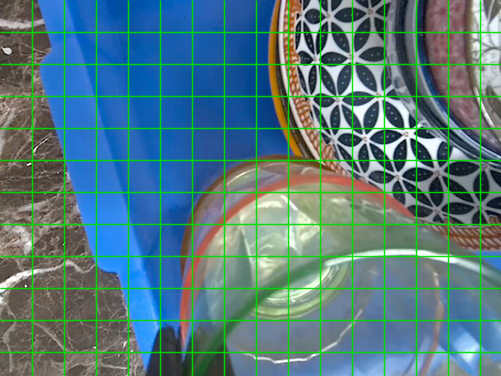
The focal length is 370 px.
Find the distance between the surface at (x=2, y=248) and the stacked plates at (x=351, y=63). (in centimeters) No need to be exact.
25
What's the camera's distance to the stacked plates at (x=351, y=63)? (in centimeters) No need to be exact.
22
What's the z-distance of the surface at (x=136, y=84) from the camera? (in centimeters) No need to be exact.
23
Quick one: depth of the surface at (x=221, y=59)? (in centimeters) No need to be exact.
24
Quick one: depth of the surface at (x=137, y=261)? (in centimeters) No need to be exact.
15
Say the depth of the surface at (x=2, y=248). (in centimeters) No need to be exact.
23
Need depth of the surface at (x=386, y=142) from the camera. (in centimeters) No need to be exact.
23
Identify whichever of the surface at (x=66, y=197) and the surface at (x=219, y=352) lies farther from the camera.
surface at (x=66, y=197)
